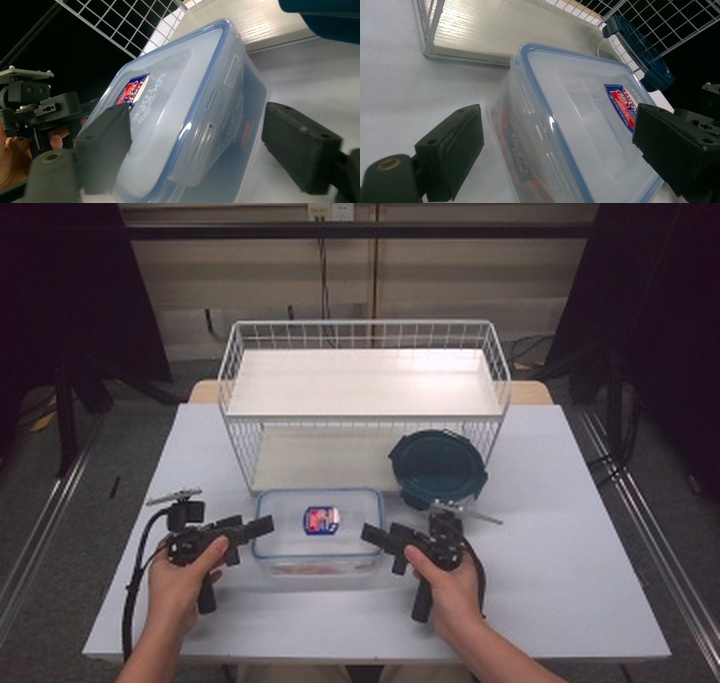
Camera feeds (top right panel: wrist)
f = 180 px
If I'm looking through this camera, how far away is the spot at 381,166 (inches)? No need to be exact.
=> Approximately 2in.
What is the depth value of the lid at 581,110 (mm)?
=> Approximately 124mm.
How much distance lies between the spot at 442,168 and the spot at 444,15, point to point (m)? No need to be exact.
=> Approximately 0.16m.
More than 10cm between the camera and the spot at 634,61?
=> Yes.
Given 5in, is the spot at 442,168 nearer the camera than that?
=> Yes.
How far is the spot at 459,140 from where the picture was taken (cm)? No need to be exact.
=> Approximately 7cm.
